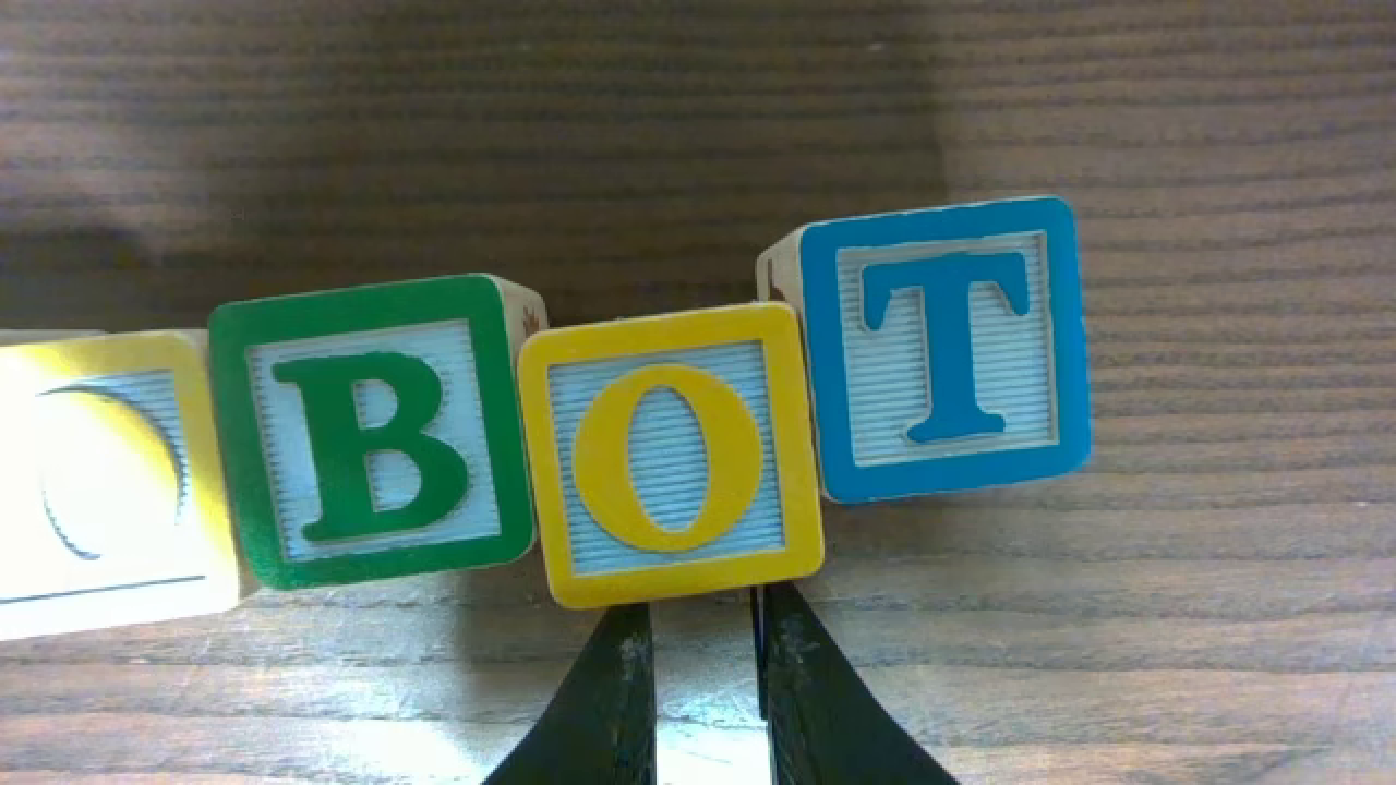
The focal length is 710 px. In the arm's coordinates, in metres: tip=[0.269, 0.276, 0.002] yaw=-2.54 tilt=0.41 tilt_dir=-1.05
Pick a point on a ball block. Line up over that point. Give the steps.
Ball block: pixel (118, 554)
Going straight down, the gripper lands at: (687, 618)
Offset right in the image ≈ -0.059 m
Offset up in the image ≈ 0.019 m
Image right, in the arm's axes = (cos(yaw), sin(yaw)) = (cos(-2.54), sin(-2.54)) = (-0.824, -0.566)
Image up, in the arm's axes = (-sin(yaw), cos(yaw)) = (0.566, -0.824)
Move = offset right × image right + offset up × image up = -0.059 × (-0.824, -0.566) + 0.019 × (0.566, -0.824) = (0.059, 0.018) m
Goal = tip + move = (0.269, 0.276) + (0.059, 0.018) = (0.328, 0.294) m
Distance to move = √(0.059² + 0.018²) = 0.062 m
Lined up before the move (within 0.02 m)? 0.062 ≥ 0.02, so no
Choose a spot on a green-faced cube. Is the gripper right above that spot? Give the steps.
Green-faced cube: pixel (365, 393)
Going straight down, the gripper lands at: (687, 618)
Offset right in the image ≈ -0.034 m
Offset up in the image ≈ 0.035 m
Image right, in the arm's axes = (cos(yaw), sin(yaw)) = (cos(-2.54), sin(-2.54)) = (-0.824, -0.566)
Image up, in the arm's axes = (-sin(yaw), cos(yaw)) = (0.566, -0.824)
Move = offset right × image right + offset up × image up = -0.034 × (-0.824, -0.566) + 0.035 × (0.566, -0.824) = (0.048, -0.010) m
Goal = tip + move = (0.269, 0.276) + (0.048, -0.010) = (0.317, 0.266) m
Distance to move = √(0.048² + (-0.010)²) = 0.049 m
Lined up (within 0.02 m)? 0.049 ≥ 0.02, so no
